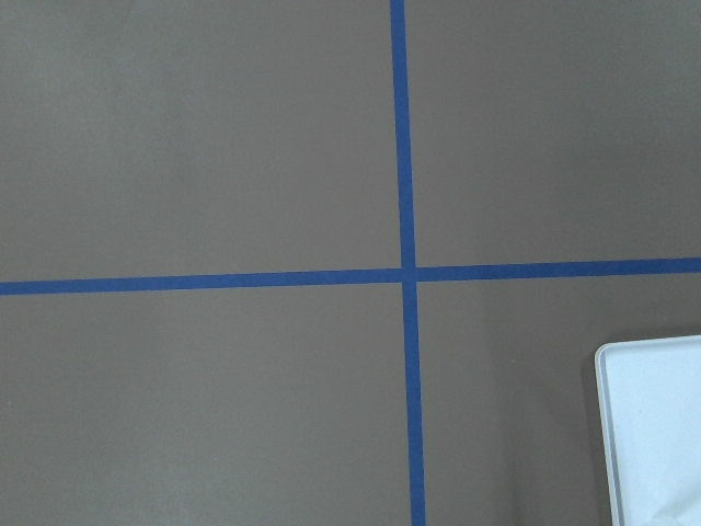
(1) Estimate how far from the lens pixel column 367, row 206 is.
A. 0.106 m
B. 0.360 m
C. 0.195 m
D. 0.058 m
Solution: B. 0.360 m
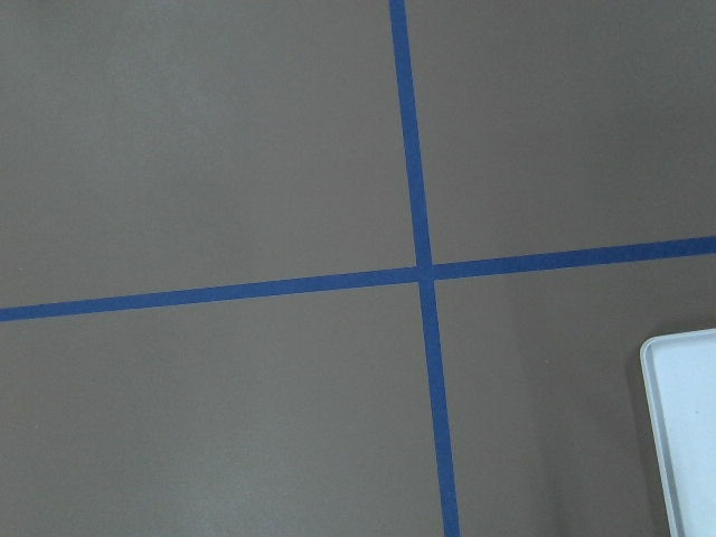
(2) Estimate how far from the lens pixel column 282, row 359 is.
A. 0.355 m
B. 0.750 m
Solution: A. 0.355 m
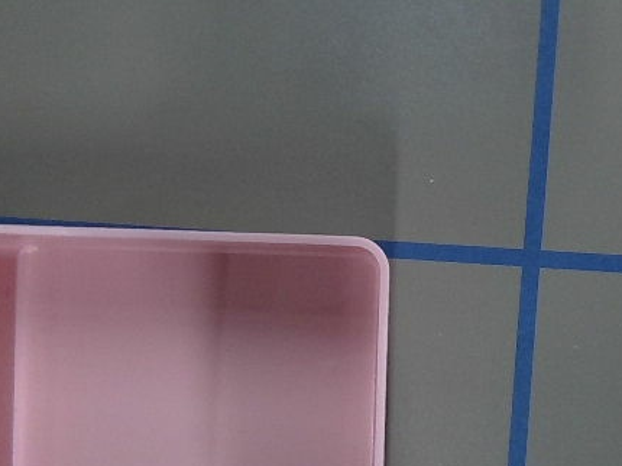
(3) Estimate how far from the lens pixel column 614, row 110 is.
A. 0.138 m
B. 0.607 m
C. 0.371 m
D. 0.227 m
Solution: C. 0.371 m
